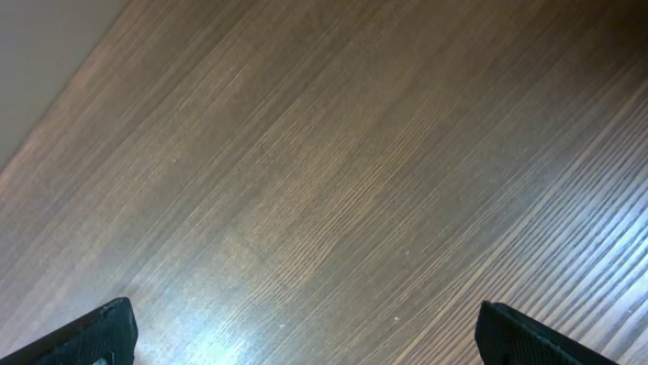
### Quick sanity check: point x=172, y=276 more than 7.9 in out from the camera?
Yes

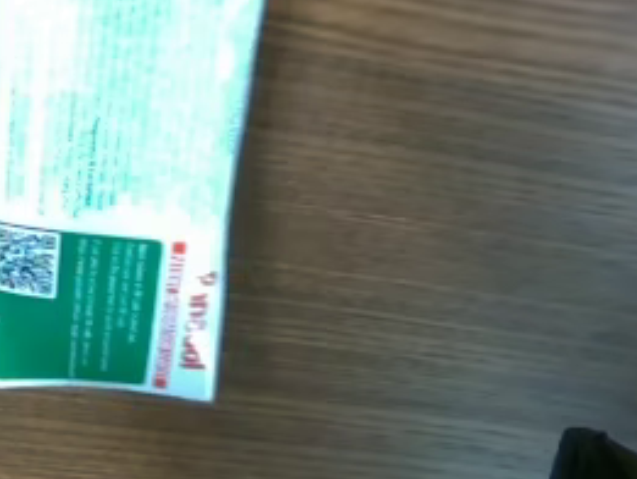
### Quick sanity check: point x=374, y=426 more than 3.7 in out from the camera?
Yes

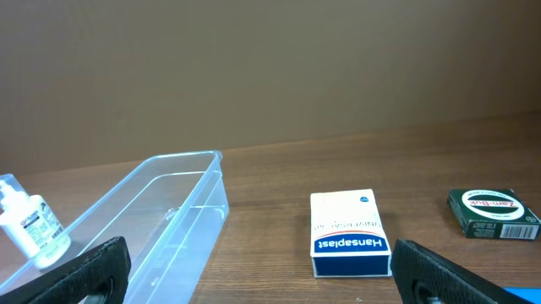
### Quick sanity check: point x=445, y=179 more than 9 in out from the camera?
Yes

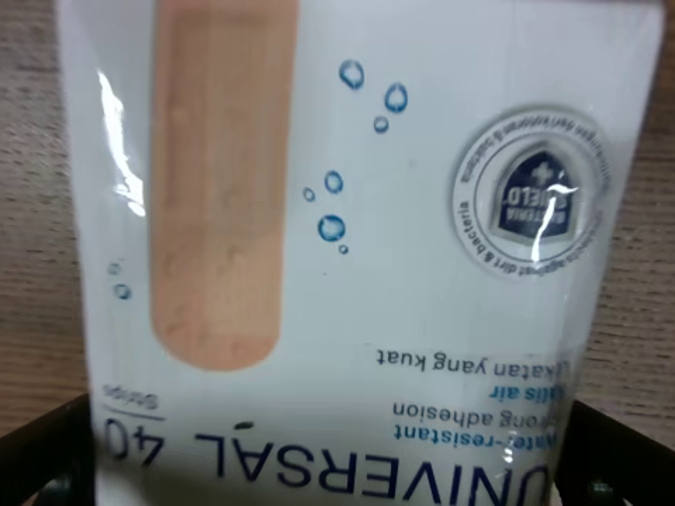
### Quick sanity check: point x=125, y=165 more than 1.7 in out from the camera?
Yes

